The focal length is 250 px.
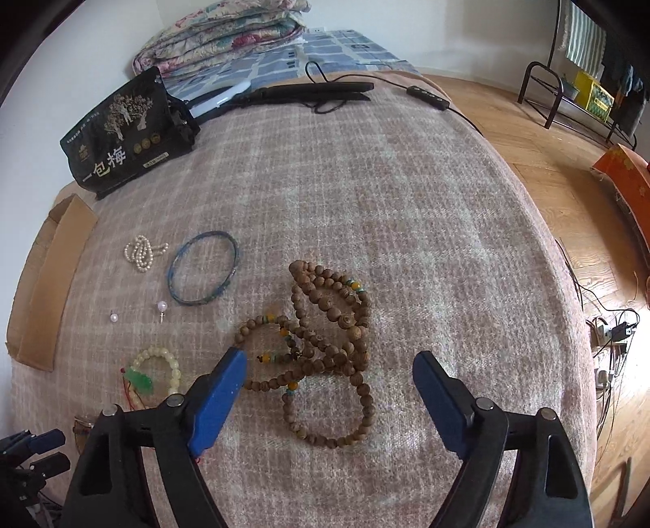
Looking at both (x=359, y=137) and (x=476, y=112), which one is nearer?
(x=359, y=137)

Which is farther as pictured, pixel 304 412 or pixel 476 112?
pixel 476 112

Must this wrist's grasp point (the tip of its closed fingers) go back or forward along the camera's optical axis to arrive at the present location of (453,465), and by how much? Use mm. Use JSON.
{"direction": "back", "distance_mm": 21}

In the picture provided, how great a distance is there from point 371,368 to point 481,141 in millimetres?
288

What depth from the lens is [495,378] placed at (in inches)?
5.06

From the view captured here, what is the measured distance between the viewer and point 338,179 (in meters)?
0.21

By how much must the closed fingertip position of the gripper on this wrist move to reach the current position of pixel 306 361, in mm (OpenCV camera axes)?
(-12, 8, 6)

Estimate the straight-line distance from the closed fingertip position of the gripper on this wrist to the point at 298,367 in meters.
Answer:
0.02

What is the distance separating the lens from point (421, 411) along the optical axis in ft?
0.42

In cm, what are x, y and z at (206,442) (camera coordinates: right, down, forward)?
(-4.0, 5.3, 6.3)

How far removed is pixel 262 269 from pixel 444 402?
148 millimetres

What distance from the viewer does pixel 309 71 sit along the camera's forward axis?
1.361ft

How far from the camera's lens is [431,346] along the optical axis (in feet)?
0.47

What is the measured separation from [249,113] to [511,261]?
15.34 inches

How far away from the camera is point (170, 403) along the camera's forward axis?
6.7cm

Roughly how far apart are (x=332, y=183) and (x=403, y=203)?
0.07 meters

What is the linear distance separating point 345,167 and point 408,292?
0.14m

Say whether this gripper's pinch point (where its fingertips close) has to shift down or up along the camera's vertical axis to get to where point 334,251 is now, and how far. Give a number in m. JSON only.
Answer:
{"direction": "up", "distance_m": 0.059}

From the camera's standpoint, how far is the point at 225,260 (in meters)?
0.19

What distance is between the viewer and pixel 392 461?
11.7cm

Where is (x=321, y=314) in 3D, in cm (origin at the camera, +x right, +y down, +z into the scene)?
(-0.4, 2.1, 16.1)

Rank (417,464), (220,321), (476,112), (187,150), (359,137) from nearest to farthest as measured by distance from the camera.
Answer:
(417,464) < (220,321) < (359,137) < (187,150) < (476,112)

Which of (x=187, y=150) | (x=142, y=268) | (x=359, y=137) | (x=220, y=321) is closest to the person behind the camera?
(x=220, y=321)

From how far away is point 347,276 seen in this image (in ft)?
0.55

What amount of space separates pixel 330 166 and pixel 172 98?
0.25 meters

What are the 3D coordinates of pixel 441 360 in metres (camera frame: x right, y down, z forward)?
(0.071, 0.049, 0.139)

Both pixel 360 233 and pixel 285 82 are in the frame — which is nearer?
pixel 360 233
